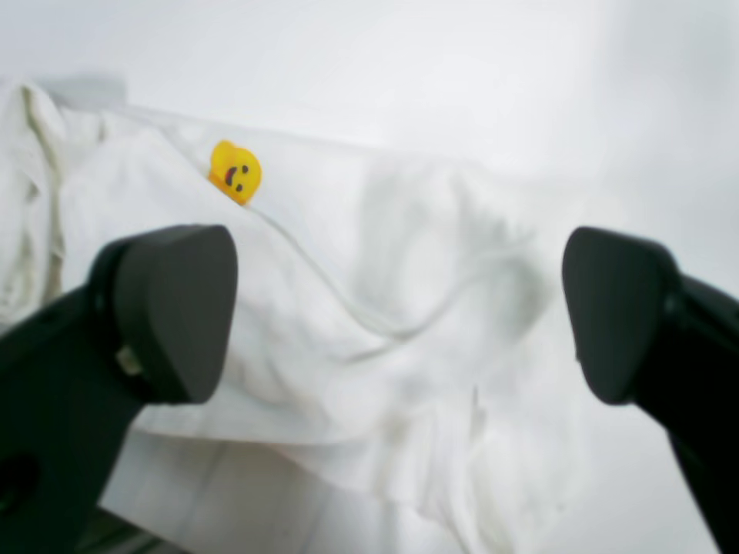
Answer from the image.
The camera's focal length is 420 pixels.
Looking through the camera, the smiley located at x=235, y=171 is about 24 centimeters away.
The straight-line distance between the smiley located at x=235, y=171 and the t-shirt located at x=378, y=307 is 11 centimeters.
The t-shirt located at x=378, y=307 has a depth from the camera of 21 centimeters.
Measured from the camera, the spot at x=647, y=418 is 17 centimeters away.
